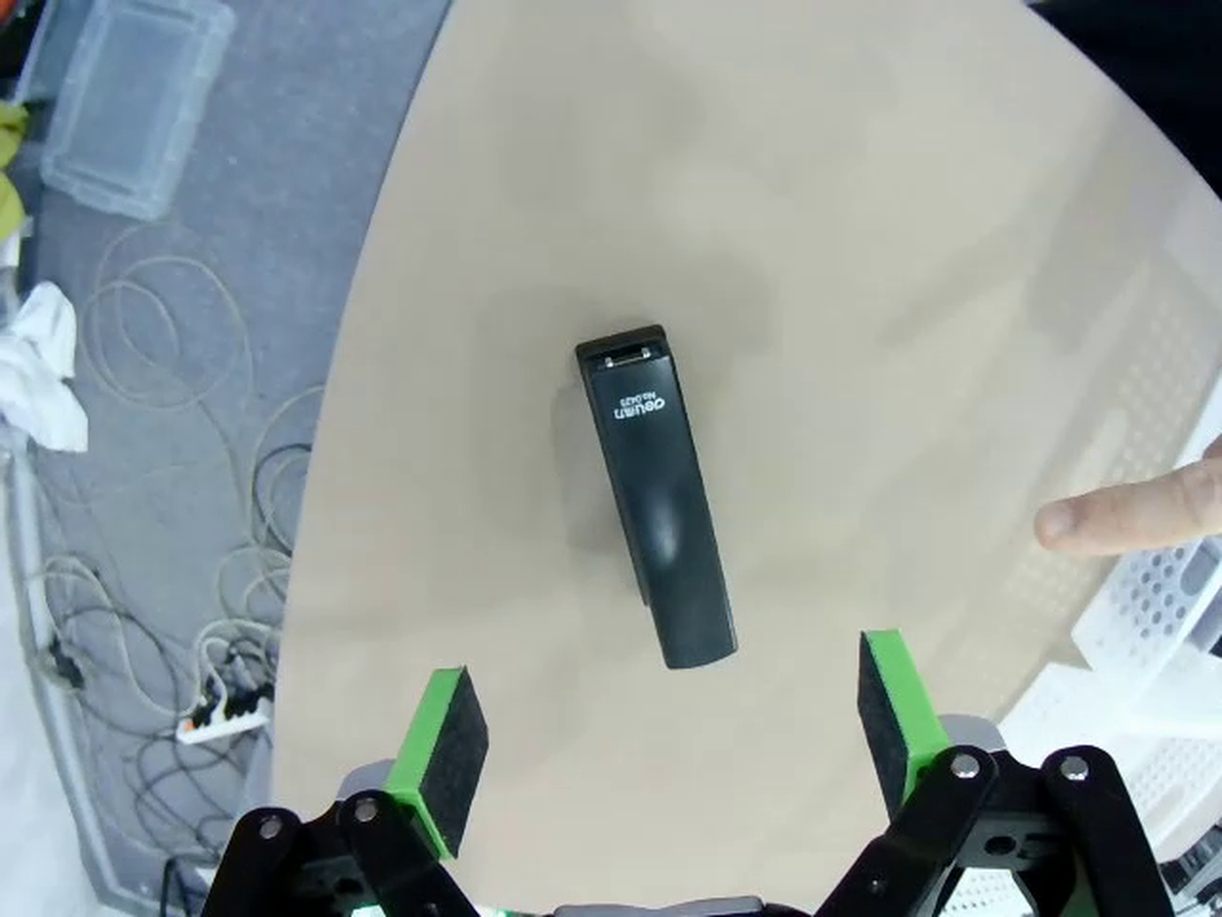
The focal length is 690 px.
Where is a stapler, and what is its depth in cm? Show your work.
Position in the image: (659, 497)
Opposite edges: (619, 335), (708, 663)
Span in pixels = √((708 - 619)² + (663 - 335)²) = 340 px
Physical span ≈ 11.8 cm
Depth = focal length · physical span / span in pixels = 690 · 11.8 / 340 = 23.9 cm
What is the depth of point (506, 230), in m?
0.225
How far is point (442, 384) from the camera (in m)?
0.248
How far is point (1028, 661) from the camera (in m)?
0.361
